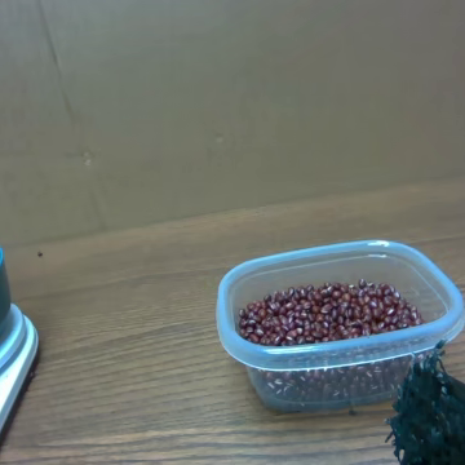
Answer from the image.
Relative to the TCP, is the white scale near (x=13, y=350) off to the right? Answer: No.
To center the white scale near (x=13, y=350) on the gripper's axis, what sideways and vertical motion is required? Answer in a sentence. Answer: It's 166mm left and 176mm down.
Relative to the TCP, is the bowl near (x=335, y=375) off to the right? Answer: Yes.
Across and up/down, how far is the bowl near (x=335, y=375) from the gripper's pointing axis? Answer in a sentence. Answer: You'd move 83mm right and 120mm down.
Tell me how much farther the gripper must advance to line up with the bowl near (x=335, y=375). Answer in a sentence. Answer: It's 130mm.
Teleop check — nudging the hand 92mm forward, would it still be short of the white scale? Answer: Yes.
